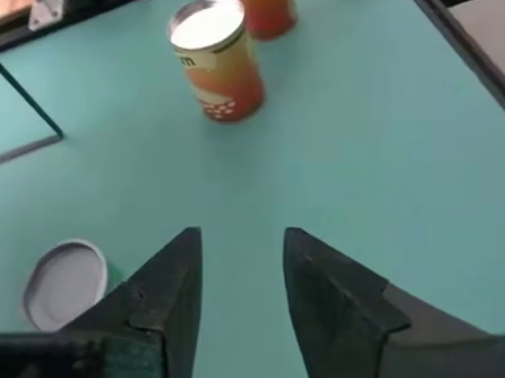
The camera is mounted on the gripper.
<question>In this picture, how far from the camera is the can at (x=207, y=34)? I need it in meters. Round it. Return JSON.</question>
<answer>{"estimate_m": 0.35}</answer>
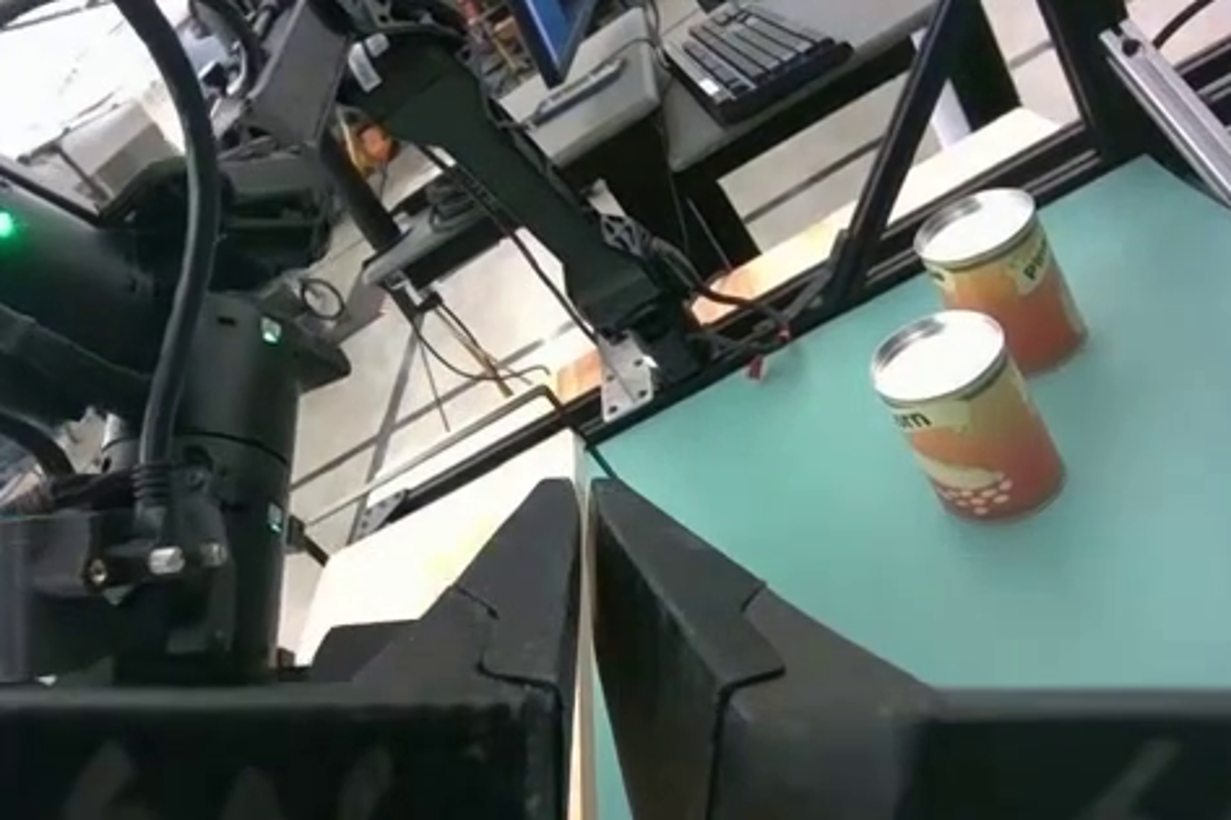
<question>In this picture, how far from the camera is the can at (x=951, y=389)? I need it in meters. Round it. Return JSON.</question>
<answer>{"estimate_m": 0.42}</answer>
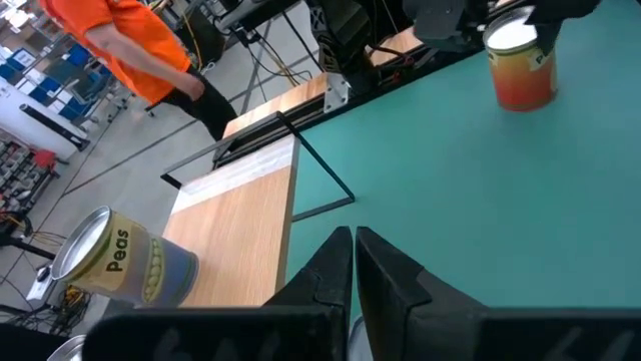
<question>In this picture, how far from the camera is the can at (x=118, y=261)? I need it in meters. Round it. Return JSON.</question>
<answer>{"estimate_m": 0.27}</answer>
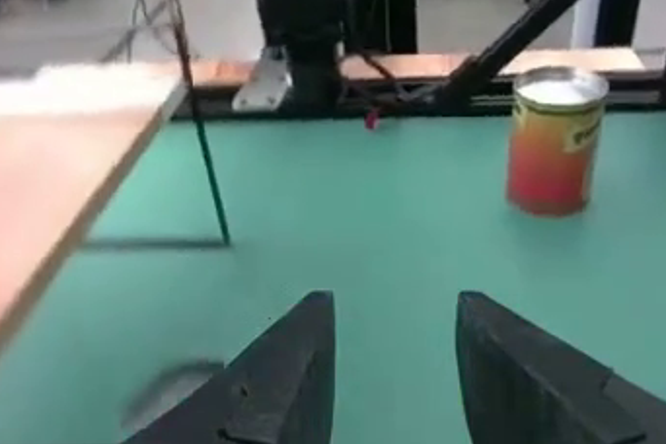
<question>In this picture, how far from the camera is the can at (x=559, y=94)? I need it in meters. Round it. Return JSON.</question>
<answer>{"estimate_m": 0.46}</answer>
